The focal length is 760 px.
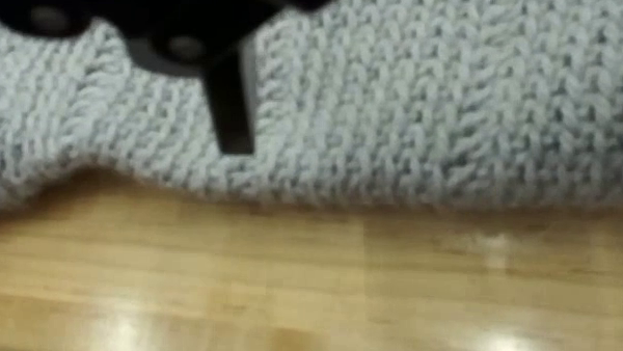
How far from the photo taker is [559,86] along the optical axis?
0.14m

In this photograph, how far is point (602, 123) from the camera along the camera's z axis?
5.49 inches

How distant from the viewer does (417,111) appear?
0.15 m

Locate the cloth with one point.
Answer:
(402, 98)

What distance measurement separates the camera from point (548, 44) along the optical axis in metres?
0.15
